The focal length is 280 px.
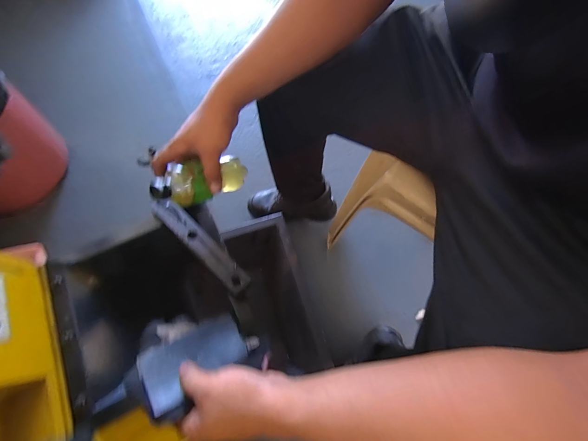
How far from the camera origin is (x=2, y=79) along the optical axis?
0.812 m

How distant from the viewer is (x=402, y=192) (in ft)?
1.566

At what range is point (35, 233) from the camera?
0.890 metres

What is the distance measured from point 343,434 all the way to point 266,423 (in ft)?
0.216

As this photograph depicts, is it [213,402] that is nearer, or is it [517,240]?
[213,402]

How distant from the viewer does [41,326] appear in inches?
17.52

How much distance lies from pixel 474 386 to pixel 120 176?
4.067 ft

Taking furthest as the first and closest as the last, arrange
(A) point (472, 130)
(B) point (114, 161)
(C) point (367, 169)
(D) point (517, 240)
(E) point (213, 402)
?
(B) point (114, 161) → (C) point (367, 169) → (A) point (472, 130) → (D) point (517, 240) → (E) point (213, 402)

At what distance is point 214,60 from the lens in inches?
47.66

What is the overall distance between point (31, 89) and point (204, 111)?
3.410ft

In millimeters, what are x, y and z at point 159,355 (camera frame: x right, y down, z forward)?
(-159, 160, 326)

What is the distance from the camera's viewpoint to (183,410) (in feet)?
0.918

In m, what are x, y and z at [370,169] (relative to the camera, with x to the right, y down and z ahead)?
(0.156, -0.104, 0.561)

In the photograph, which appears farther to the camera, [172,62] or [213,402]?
[172,62]

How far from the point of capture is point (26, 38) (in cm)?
99.2

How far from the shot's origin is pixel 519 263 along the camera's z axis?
285 millimetres

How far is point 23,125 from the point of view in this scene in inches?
32.08

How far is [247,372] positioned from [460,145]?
0.379m

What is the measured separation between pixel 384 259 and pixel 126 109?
1.227 meters

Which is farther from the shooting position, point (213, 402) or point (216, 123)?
point (216, 123)

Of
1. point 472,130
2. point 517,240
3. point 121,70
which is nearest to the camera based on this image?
point 517,240

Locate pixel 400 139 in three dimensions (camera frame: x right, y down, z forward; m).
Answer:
(0.208, -0.158, 0.540)

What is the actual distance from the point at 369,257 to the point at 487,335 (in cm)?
63.3
